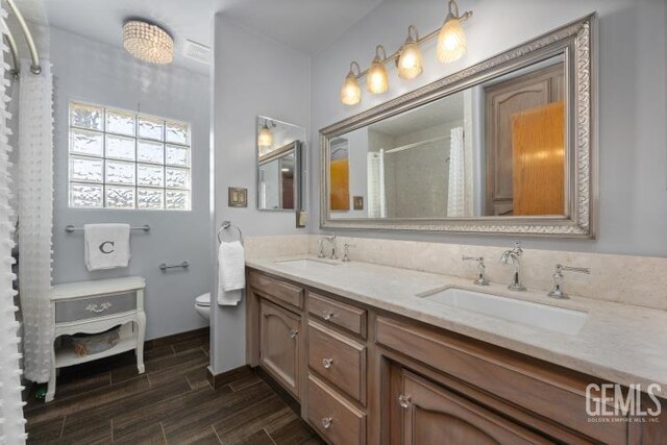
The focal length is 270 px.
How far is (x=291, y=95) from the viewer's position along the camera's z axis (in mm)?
2182

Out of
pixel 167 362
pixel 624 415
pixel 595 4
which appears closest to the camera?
pixel 624 415

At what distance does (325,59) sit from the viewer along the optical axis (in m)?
2.14

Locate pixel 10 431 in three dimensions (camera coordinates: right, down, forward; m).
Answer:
(-0.84, 0.55, 0.70)

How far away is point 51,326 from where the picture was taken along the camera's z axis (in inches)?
66.0

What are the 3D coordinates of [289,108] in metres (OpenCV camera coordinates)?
(-0.36, -0.92, 2.16)

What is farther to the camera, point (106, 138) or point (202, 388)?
point (106, 138)

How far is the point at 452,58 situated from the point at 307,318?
1442mm

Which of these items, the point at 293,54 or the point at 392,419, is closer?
the point at 392,419

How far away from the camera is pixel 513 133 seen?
1.15 meters

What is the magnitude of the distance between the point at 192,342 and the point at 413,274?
2135mm

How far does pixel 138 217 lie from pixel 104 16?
4.77ft

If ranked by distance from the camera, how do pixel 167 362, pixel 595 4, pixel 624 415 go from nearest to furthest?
pixel 624 415 < pixel 595 4 < pixel 167 362

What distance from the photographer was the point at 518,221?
1139mm

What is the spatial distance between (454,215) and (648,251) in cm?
65

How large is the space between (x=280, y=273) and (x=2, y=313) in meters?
0.97

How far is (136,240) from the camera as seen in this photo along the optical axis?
7.39ft

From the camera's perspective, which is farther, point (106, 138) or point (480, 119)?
point (106, 138)

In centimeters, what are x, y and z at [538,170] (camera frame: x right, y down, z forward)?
(84, -21, 109)

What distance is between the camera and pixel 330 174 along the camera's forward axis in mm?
2102

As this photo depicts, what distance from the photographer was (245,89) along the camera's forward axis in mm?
1934

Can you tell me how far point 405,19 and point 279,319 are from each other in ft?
6.29

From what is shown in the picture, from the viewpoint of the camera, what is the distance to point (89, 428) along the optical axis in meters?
1.42
